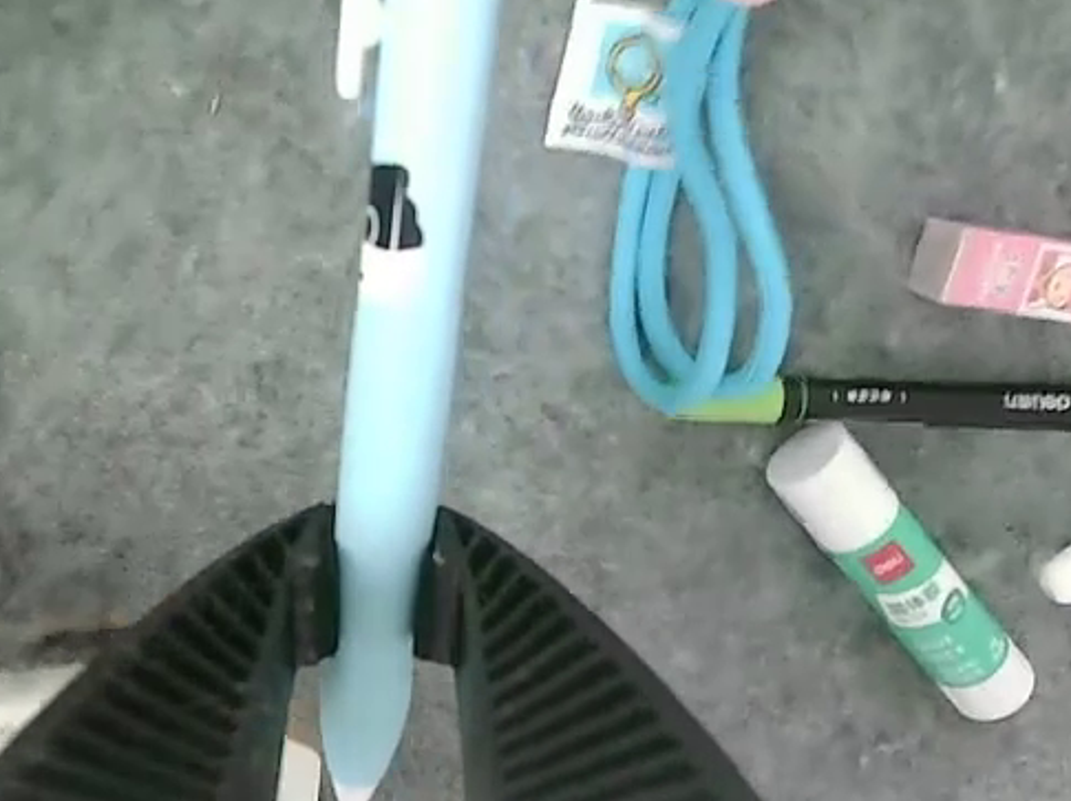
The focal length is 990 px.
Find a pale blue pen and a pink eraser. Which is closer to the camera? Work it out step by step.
Pale blue pen: pixel (418, 250), depth ≈ 11.1 cm
Pink eraser: pixel (1025, 274), depth ≈ 20.5 cm
Depths: 11.1 < 20.5
Closer to the camera: pale blue pen
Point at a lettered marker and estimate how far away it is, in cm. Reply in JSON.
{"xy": [946, 400], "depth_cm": 21.9}
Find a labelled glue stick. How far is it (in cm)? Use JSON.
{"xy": [895, 577], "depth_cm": 22.0}
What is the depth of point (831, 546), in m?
0.22
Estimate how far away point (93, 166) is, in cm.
19.9
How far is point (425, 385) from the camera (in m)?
0.12
